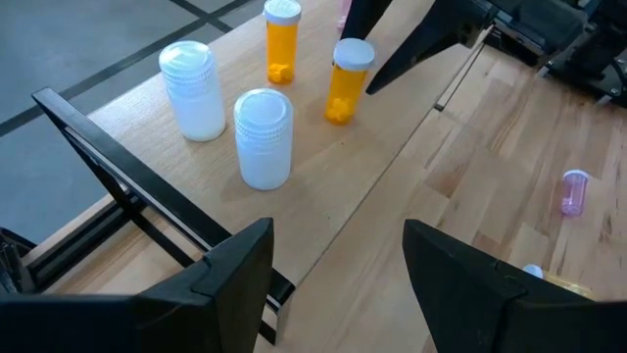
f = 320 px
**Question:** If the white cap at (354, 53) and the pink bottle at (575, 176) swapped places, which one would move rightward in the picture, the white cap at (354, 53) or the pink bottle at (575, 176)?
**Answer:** the white cap

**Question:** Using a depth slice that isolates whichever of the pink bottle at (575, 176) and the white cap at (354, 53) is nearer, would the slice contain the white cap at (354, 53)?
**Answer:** yes

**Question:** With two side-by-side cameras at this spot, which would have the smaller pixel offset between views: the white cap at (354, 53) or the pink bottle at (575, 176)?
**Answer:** the pink bottle

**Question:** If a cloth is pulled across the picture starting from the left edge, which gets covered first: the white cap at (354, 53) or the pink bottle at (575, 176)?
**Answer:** the white cap

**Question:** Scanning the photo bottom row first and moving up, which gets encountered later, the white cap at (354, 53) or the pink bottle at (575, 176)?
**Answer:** the white cap

